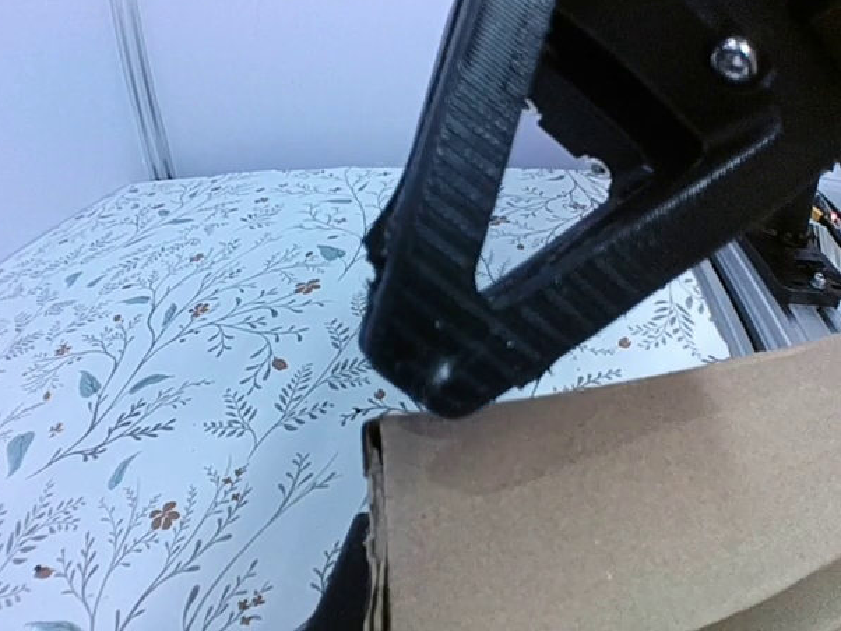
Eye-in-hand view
To aim the arm at the cardboard @ (668, 501), jog it 5 cm right and 2 cm up.
In camera coordinates, the cardboard @ (668, 501) has a depth of 7 cm.
